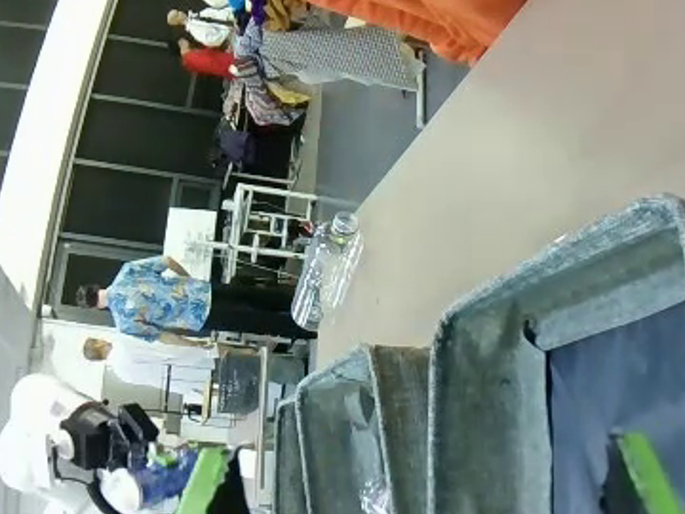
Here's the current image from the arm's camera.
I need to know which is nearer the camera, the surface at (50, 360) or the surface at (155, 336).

surface at (155, 336)

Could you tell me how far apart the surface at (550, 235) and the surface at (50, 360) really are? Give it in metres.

6.01

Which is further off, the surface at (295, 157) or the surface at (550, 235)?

surface at (295, 157)

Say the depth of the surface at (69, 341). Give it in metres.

5.85

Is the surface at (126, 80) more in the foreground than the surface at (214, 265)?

no

